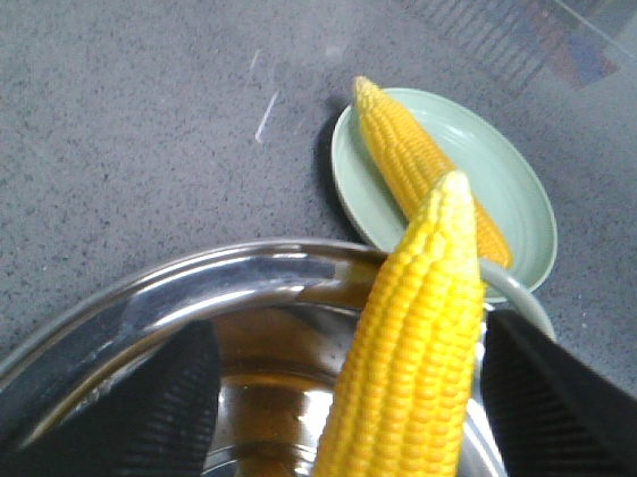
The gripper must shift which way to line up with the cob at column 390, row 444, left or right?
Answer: Should be right.
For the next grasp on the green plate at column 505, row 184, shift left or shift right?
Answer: Easy: right.
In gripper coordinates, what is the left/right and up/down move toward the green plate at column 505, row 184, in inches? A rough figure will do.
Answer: It's 5 inches right and 3 inches down in the gripper's frame.
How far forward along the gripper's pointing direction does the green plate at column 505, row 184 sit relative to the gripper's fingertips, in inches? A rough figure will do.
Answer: Looks like 13 inches.
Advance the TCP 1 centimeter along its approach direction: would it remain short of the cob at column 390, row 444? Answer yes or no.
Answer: Yes
